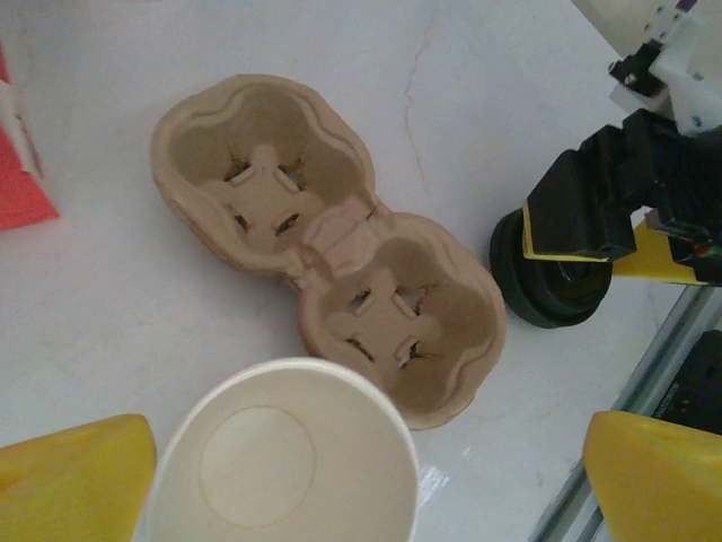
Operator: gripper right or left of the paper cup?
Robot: right
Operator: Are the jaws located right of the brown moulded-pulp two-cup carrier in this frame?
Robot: yes
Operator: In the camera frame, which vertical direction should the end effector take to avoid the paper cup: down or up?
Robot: up
